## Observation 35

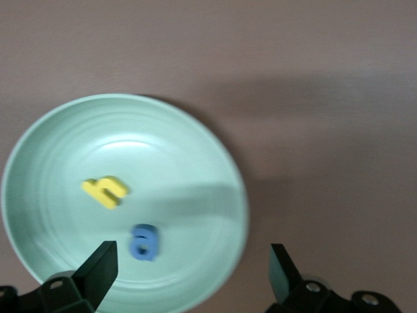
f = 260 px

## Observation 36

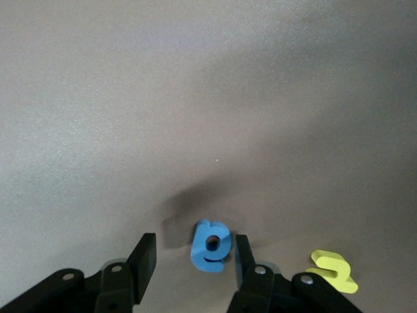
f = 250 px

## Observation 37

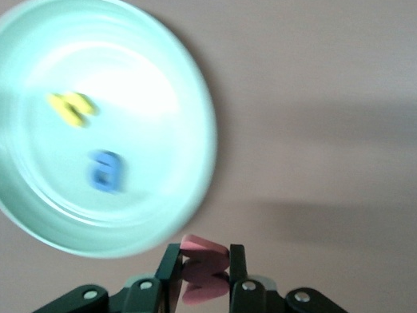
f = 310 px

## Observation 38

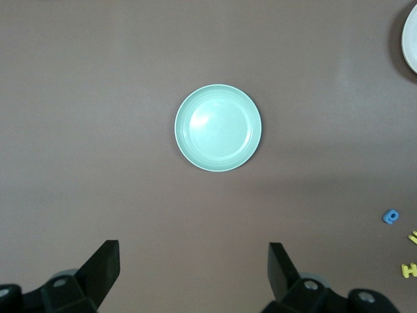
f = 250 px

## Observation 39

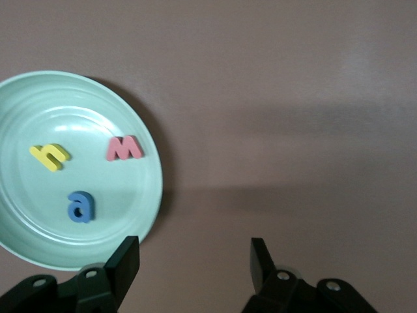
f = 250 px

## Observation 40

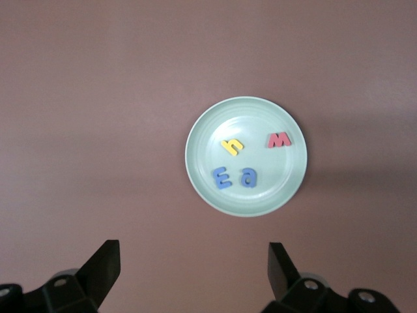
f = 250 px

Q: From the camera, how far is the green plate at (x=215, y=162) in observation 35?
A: 210 mm or so.
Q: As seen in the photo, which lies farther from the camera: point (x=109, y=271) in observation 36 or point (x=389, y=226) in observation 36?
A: Point (x=389, y=226) in observation 36 is the farther one.
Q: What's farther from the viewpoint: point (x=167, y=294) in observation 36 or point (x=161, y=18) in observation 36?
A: That would be point (x=167, y=294) in observation 36.
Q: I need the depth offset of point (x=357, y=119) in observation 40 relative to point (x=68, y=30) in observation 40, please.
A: Depth difference is -80 mm.
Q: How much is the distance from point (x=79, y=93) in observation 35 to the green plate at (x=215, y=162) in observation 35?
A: Around 126 mm, point to point.
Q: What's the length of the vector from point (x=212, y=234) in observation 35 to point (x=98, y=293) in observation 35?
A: approx 120 mm
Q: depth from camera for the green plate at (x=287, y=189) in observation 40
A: 416 mm or so.
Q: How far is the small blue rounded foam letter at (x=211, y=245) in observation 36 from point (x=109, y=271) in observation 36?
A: Approximately 70 mm.
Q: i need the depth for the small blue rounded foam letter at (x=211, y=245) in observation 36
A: 164 mm or so.
